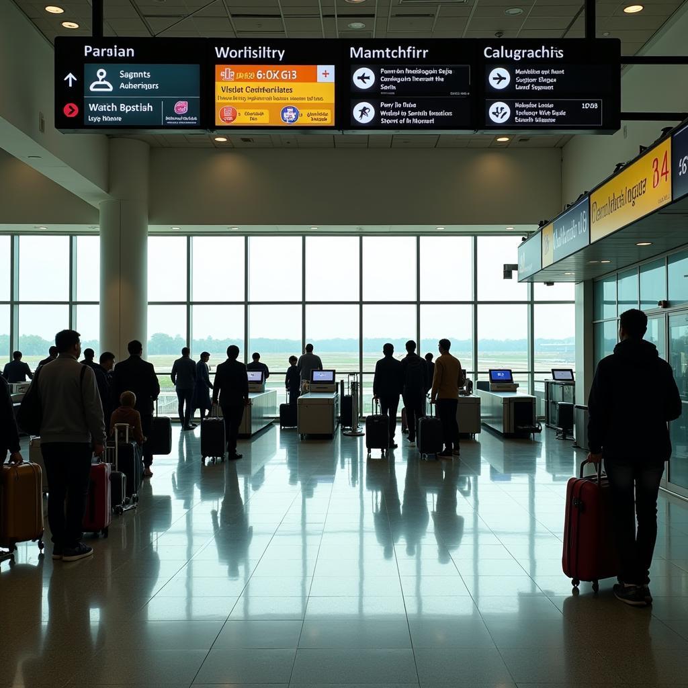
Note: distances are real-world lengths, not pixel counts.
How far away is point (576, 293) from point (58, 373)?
33.2ft

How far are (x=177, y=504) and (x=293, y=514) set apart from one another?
1319 mm

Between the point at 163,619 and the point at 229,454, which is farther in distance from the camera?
the point at 229,454

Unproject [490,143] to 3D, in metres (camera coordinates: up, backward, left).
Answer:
(4.18, -14.98, -3.06)

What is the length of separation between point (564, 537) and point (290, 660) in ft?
6.73

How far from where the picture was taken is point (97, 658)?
3533mm

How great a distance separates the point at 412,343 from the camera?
38.8 ft

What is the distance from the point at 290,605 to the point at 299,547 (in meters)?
1.35

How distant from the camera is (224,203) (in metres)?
15.4

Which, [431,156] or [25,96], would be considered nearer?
[25,96]

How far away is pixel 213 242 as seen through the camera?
58.4ft

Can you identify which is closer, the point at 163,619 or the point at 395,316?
the point at 163,619

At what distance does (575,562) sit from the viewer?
4.57m

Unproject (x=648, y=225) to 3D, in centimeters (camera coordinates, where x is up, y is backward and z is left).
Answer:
(110, -669, -283)

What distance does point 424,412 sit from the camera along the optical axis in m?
12.6

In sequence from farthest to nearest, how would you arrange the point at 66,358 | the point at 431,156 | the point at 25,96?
the point at 431,156 → the point at 25,96 → the point at 66,358

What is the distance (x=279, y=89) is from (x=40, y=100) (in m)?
5.36

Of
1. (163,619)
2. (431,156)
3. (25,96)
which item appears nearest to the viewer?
(163,619)

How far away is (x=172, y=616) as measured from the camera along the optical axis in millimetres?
4133

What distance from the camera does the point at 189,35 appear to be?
34.4 feet

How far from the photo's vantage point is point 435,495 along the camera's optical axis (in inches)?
308

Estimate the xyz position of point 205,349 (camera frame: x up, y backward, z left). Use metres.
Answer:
(-0.14, -18.03, 3.46)

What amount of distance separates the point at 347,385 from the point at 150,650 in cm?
1472
